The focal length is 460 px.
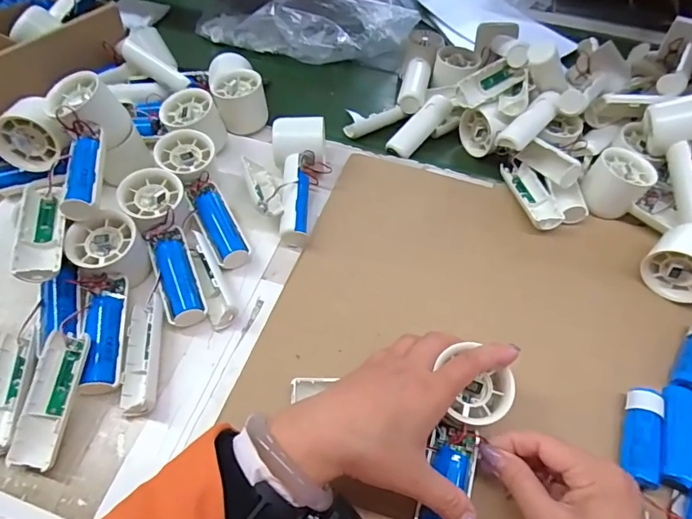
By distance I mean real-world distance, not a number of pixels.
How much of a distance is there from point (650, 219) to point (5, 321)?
0.610m

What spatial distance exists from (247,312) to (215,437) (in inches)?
5.77

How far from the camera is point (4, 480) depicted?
1.080 feet

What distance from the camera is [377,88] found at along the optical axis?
0.675 meters

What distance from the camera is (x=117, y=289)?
0.400 metres

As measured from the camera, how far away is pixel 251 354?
39.4cm

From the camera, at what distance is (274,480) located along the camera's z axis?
25.5 centimetres

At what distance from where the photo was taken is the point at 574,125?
20.61 inches

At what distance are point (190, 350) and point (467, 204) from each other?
31.6 cm

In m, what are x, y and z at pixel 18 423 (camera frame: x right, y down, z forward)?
(-0.235, 0.117, 0.332)

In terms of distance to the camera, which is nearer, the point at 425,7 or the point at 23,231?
the point at 23,231

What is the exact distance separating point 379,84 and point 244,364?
0.475 meters

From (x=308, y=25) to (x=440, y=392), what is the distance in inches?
19.25

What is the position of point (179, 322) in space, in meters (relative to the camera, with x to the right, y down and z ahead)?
(-0.142, 0.054, 0.392)

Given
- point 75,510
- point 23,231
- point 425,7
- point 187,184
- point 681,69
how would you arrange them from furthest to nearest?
point 425,7 > point 681,69 > point 187,184 > point 23,231 > point 75,510

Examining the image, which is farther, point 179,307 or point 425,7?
point 425,7

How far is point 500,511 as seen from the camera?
1.052 feet

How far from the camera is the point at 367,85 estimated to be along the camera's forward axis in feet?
2.206

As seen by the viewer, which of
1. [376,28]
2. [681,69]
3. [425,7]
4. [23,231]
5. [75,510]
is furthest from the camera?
[425,7]

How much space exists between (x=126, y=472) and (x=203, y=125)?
344mm

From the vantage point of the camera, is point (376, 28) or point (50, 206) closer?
point (50, 206)

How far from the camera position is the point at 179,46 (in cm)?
77.2

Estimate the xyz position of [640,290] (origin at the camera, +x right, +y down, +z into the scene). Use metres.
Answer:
(0.282, 0.030, 0.440)
